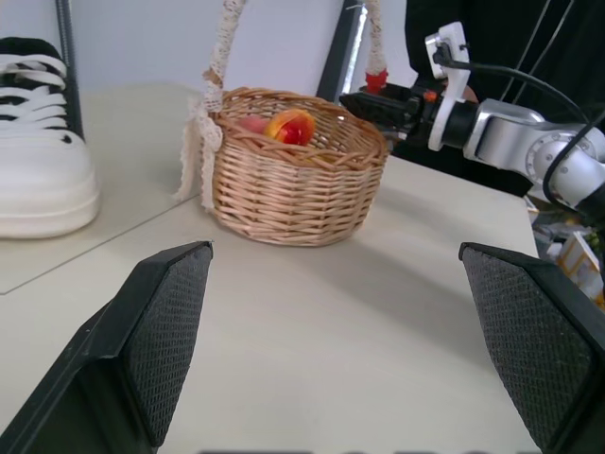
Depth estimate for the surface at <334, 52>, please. Estimated at 111.6 centimetres.
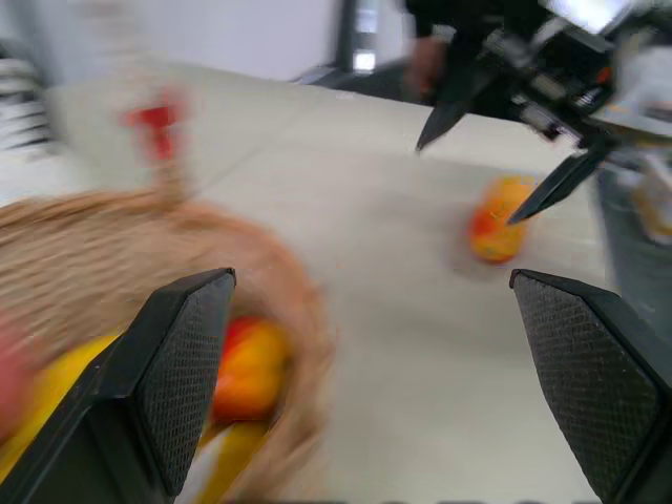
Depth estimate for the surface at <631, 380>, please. Estimated at 6.2 centimetres.
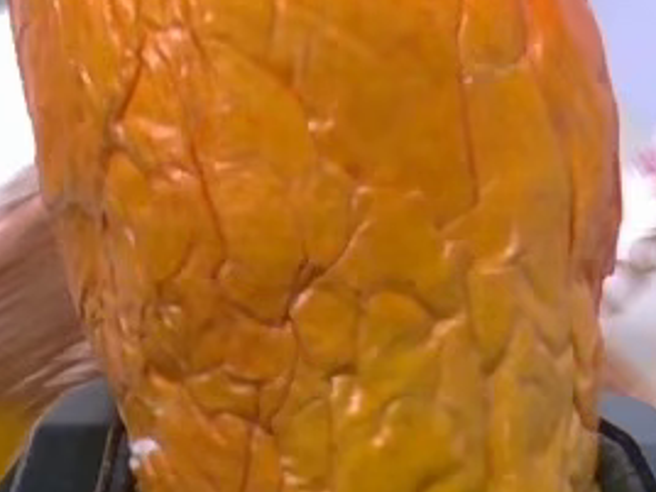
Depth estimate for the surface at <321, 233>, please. Estimated at 6.4 centimetres.
